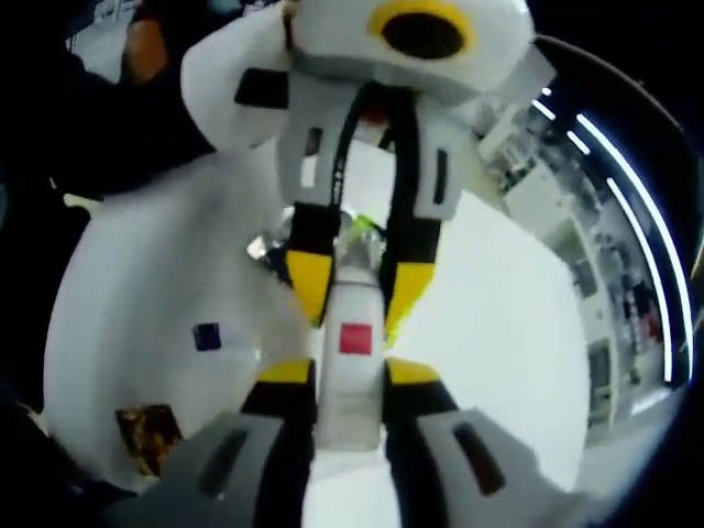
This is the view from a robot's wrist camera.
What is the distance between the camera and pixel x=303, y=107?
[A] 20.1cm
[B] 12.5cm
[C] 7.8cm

C

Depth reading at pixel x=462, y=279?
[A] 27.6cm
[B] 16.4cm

A

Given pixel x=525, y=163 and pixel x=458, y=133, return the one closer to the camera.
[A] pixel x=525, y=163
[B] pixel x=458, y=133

B

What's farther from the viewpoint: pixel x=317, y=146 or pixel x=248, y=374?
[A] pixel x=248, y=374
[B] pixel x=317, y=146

A

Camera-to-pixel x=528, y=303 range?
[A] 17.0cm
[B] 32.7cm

B

